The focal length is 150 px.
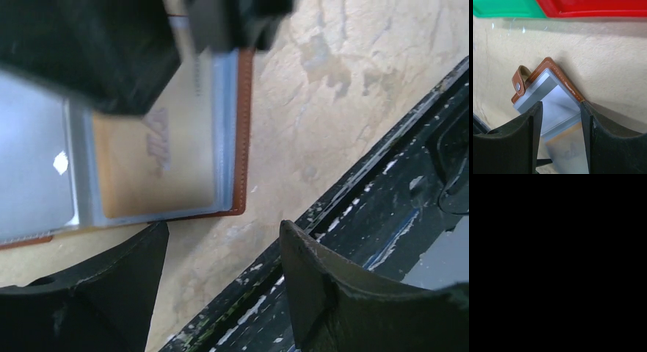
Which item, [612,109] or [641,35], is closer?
[641,35]

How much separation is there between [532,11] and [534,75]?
66 millimetres

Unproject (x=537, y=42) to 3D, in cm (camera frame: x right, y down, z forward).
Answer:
(-2.7, -5.4, 17.7)

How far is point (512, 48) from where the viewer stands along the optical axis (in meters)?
0.210

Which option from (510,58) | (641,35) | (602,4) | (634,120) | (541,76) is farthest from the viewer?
(510,58)

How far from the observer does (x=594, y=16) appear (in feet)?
0.321

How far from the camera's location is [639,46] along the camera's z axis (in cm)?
11.3

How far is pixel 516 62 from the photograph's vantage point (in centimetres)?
21.3

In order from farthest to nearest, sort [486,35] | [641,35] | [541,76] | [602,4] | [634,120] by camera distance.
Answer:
[486,35]
[541,76]
[634,120]
[641,35]
[602,4]

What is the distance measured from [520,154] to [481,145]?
0.033m

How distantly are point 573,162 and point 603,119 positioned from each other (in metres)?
0.122

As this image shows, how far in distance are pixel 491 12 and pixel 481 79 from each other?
0.570ft

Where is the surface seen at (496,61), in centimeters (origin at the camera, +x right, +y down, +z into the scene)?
(-10.6, -4.3, 24.4)

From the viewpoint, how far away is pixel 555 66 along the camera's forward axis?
0.153m

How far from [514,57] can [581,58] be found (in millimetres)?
109

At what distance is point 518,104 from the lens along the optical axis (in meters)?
0.186

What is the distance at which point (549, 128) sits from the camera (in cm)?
18.7

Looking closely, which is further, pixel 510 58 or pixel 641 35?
pixel 510 58

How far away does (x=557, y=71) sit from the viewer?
6.04 inches

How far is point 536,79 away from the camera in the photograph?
16.3cm

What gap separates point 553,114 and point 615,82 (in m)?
0.081

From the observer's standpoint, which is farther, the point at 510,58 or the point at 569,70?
the point at 510,58

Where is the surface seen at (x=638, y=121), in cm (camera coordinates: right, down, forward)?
(7.1, 3.1, 12.8)
